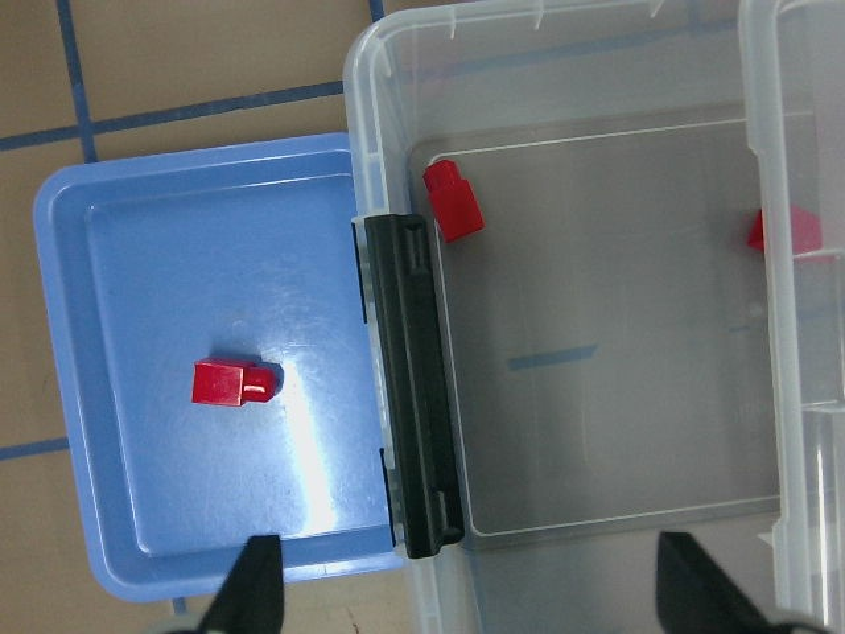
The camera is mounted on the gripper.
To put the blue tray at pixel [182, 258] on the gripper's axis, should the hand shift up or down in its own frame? up
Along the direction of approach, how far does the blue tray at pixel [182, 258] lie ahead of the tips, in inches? 12.9
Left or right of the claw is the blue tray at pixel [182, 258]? left
